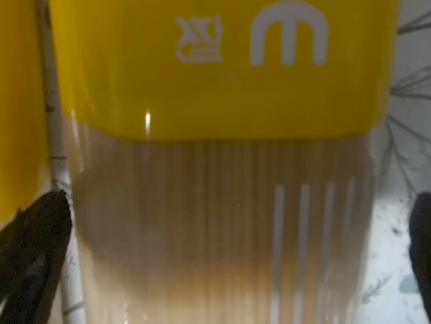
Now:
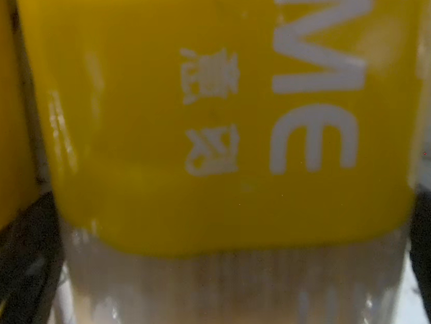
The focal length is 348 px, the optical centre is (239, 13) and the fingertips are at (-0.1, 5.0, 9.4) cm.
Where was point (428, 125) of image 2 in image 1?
[400, 49]
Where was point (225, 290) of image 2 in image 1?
[209, 179]
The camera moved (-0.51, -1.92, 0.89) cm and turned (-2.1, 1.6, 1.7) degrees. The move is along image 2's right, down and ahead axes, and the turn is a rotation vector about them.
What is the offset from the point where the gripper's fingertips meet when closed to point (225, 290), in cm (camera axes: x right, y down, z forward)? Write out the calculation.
Match in image 1: (209, 179)
Lens distortion: small
Corrected for the turn = (209, 179) rotated by (2.1, -1.6, -1.7) degrees = (204, 165)
Shift in y = 165 − 290 = -125 px
Pixels from centre = 165 − 13 = 152 px
Depth = (focal length × move down − pixels from centre × move ahead) ÷ shift = (348 × (-1.92) − 152 × 0.89) ÷ (-125) = (-668.16 − 135.28) ÷ (-125) = -803.44 ÷ (-125) = 6.4 cm
Right of the camera ≈ -0.3 cm
Down from the camera ≈ 4.8 cm
Offset = (right, down, depth) − fingertips = (-0.3, 4.8, 6.4) − (-0.1, 5.0, 9.4) = (-0.2, -0.2, -3.0) cm
Between the fingers? maybe
